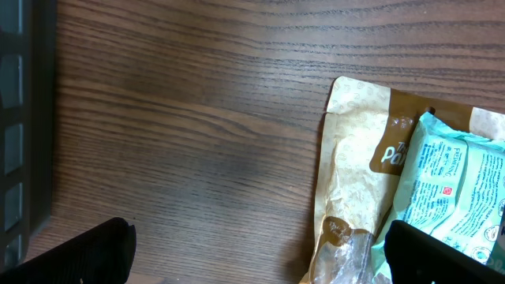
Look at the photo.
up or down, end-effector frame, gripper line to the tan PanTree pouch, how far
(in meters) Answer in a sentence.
In the end effector frame, the vertical misalignment between the approach axis and the tan PanTree pouch is 0.009 m up.
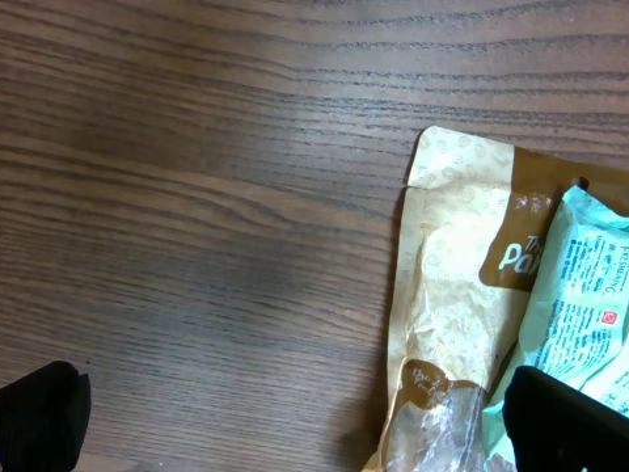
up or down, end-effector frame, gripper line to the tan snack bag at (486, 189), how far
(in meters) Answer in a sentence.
In the end effector frame, the vertical misalignment between the approach axis and the tan snack bag is 0.009 m up.
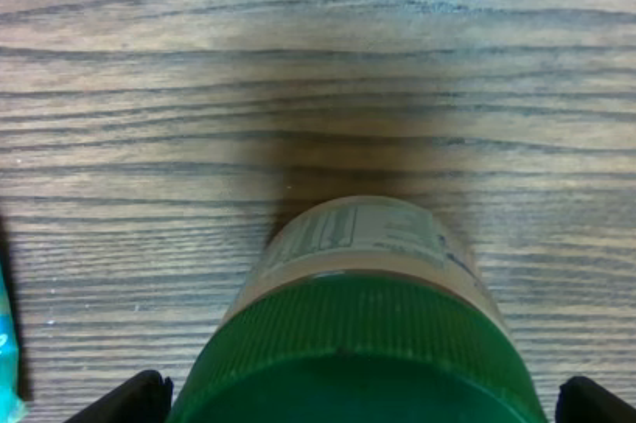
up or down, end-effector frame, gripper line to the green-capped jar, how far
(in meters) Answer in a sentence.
In the end effector frame, the vertical misalignment between the approach axis and the green-capped jar is 0.021 m up.
